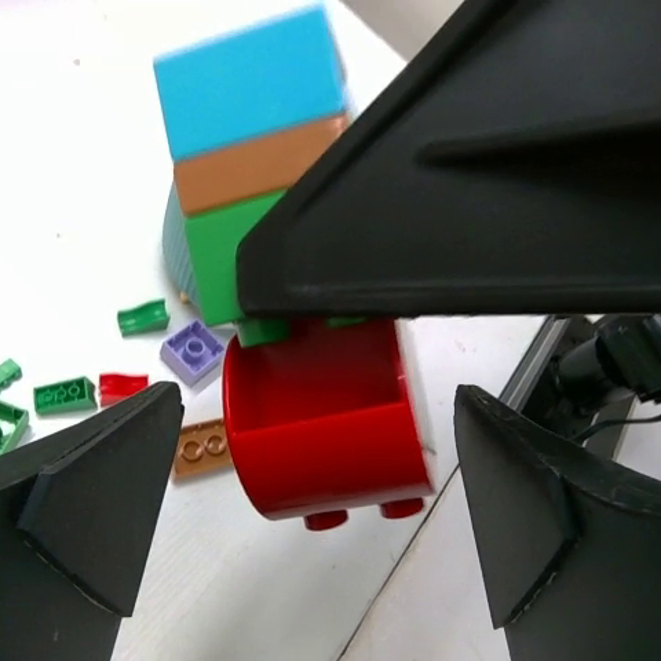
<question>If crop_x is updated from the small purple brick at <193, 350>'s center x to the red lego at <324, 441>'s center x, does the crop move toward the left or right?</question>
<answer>right</answer>
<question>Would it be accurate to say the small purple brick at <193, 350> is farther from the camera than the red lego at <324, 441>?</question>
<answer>yes</answer>
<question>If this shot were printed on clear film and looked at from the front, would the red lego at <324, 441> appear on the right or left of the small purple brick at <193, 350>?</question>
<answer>right</answer>
